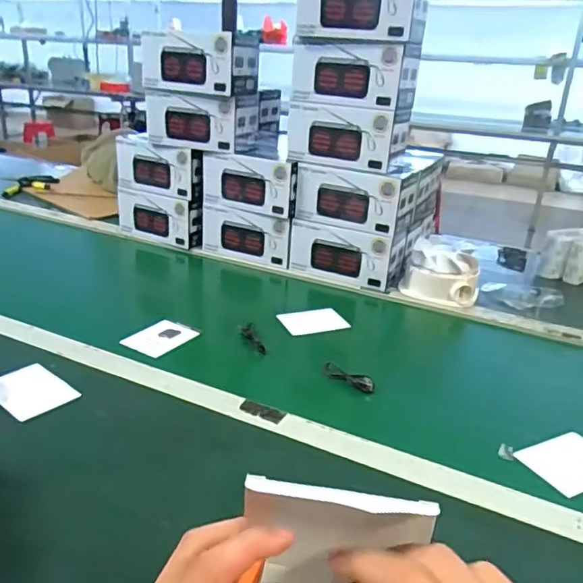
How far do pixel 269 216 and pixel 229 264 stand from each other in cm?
13.8

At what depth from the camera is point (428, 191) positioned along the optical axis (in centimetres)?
103.3

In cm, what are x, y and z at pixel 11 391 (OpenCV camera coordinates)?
(-30.9, 11.0, 58.8)

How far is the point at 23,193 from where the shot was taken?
130.1 centimetres

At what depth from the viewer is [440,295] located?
2.975 feet

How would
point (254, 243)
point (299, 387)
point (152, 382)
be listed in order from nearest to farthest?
point (152, 382) → point (254, 243) → point (299, 387)

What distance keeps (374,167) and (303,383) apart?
0.464 metres

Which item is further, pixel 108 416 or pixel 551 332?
pixel 551 332

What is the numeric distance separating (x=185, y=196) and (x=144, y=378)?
478 millimetres

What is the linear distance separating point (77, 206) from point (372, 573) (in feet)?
4.192

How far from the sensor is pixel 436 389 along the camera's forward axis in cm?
97.3

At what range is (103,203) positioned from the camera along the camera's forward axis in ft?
4.422

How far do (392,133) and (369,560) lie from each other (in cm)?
73.6

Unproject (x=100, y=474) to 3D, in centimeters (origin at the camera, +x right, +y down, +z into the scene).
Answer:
(-17.3, 16.6, 48.3)

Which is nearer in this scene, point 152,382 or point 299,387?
point 152,382

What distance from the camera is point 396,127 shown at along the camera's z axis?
2.912 feet

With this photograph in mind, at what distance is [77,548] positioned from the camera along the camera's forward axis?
1.389 ft

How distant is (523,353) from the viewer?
0.879 metres

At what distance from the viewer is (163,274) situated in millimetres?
1115

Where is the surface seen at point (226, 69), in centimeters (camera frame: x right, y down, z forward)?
(-11.0, -37.4, 89.6)

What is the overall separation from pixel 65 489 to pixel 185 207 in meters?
0.658

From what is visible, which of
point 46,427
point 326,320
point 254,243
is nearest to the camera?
point 46,427

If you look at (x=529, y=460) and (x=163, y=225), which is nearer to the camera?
(x=529, y=460)
